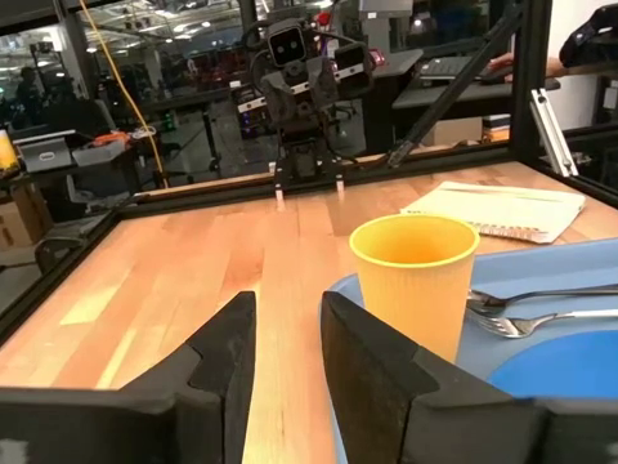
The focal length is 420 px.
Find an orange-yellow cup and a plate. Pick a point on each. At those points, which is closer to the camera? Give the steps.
Orange-yellow cup: at (415, 249), depth ≈ 32.4 cm
Plate: at (592, 365), depth ≈ 28.5 cm
Compare the depths: 28.5 < 32.4
Closer: plate
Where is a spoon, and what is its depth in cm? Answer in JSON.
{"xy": [489, 304], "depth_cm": 38.2}
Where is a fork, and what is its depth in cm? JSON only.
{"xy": [511, 328], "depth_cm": 35.4}
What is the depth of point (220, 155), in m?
3.639
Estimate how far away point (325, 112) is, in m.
0.587
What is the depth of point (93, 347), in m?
0.456
